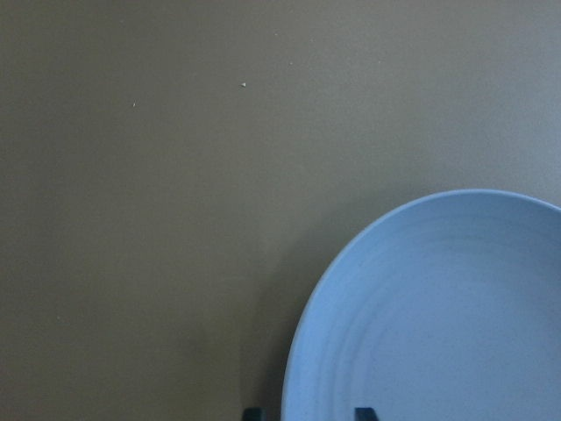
(1) Quick one: the surface at 387,388 nearer the lens than the surface at 251,47?
Solution: yes
(2) what is distance of the surface at 180,14 to the camera
[inches] Number only.
Solution: 10.3
(3) Farther one, the surface at 522,275 or the surface at 556,93?
Solution: surface at 556,93
(4) Is it the surface at 445,225 or the surface at 79,333 that's closer to the camera?
Solution: surface at 79,333
